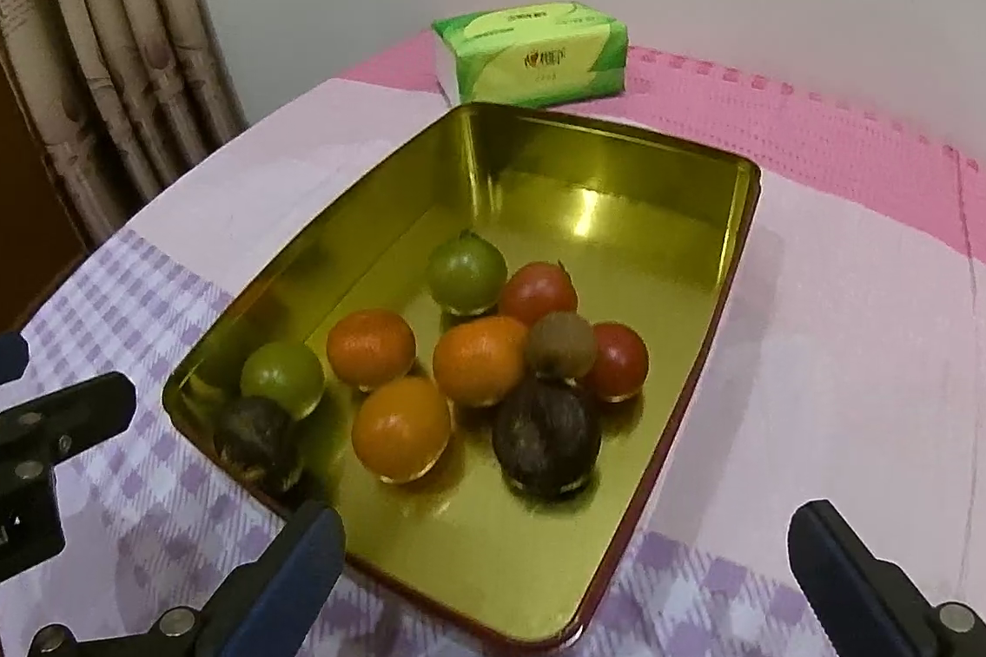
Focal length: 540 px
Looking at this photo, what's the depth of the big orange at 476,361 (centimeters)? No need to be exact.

Roughly 19 centimeters from the viewpoint.

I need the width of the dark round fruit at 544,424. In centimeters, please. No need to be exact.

Looks like 4 centimeters.

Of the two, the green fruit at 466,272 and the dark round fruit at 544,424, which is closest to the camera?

The dark round fruit, by the look of it.

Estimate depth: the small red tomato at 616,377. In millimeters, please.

Around 198 millimeters.

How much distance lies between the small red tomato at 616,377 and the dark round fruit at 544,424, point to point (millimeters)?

I'd say 36 millimeters.

